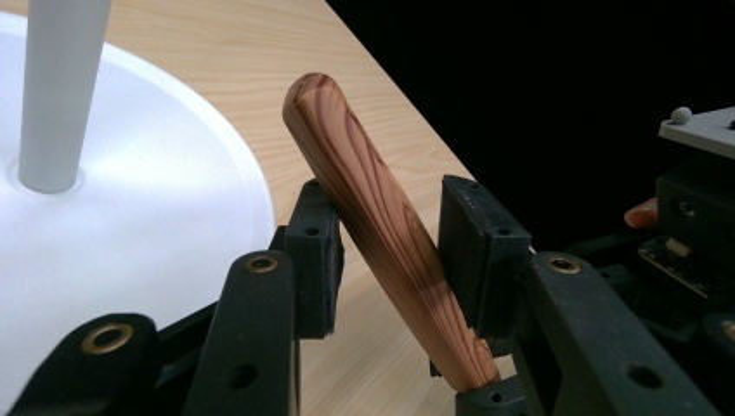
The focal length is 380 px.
Prompt: What's nearer the camera in this picture, pixel (96, 71) or pixel (200, 191)?
Response: That would be pixel (96, 71).

Prompt: what's the real distance pixel (200, 191) to pixel (295, 160)
Response: They're about 0.091 m apart.

Prompt: From the camera, how far is pixel (340, 364)?
Response: It's 0.205 m away.

Prompt: Pixel (295, 160) — depth?
Response: About 0.281 m.

Prompt: Estimate the distance from the camera to pixel (288, 182).
Response: It's about 0.263 m away.

Prompt: Tell me: pixel (191, 172) or pixel (214, 108), which is nearer the camera?
Response: I'd say pixel (191, 172).

